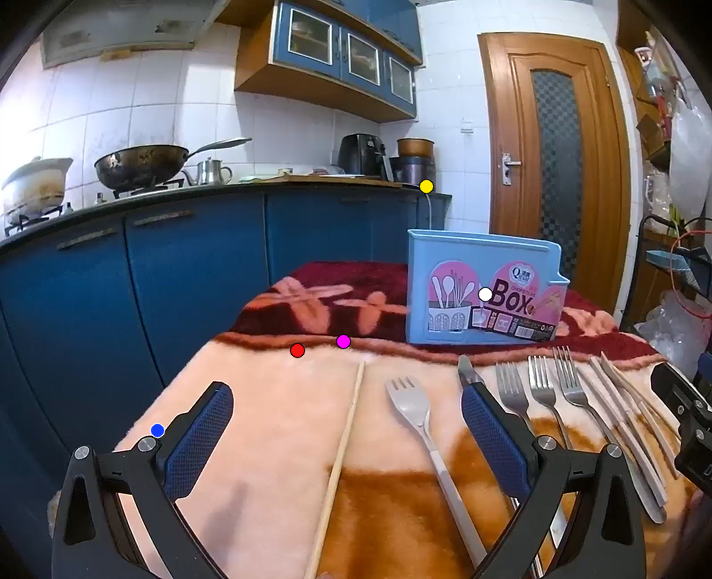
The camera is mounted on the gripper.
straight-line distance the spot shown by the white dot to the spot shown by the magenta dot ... 14.8 centimetres
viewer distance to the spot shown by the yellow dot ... 142.5 centimetres
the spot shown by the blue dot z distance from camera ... 14.8 centimetres
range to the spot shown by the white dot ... 24.3 centimetres
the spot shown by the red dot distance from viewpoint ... 25.3 centimetres
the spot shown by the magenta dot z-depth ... 26.9 centimetres
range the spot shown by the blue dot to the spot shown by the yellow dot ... 159.6 centimetres
